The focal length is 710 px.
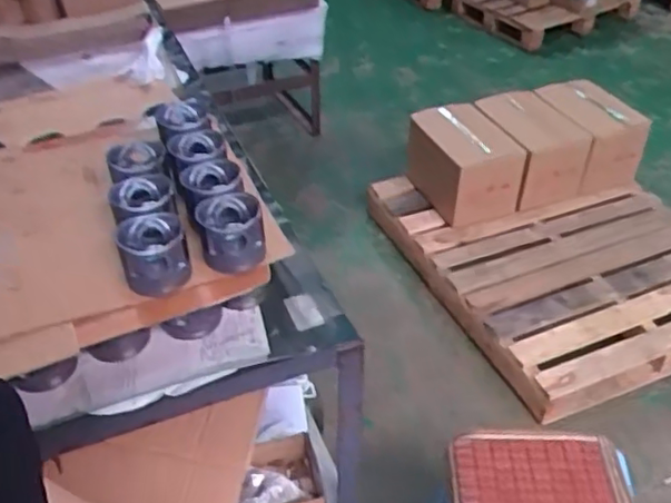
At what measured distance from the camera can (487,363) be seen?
1.87 meters

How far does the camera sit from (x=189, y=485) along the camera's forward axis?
1.06 m

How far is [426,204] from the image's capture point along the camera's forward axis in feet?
7.43

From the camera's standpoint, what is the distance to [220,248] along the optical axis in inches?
35.09

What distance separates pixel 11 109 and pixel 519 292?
1.35 metres

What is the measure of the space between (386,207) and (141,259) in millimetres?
1469

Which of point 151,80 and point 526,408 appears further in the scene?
point 526,408

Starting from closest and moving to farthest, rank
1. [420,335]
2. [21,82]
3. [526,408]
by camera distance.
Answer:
[21,82], [526,408], [420,335]

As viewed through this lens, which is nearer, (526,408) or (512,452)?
(512,452)

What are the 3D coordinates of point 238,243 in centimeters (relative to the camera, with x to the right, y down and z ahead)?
(-12.2, -1.1, 89.2)

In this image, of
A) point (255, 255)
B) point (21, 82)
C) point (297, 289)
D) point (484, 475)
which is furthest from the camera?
point (21, 82)

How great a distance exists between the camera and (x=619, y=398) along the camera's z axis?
1.85m

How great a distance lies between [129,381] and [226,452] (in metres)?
0.24

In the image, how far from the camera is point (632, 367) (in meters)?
1.80

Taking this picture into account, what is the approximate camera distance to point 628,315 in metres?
1.94

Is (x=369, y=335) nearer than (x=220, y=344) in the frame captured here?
No

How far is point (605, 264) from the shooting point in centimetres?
207.4

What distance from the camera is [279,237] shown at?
0.96m

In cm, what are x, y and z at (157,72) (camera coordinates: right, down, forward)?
(-35.3, -35.4, 139.8)

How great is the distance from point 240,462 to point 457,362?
3.183ft

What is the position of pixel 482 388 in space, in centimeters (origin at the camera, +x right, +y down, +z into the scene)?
(38.3, 35.8, 183.6)

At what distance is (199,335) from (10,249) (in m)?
0.27

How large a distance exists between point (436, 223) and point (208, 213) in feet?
4.35
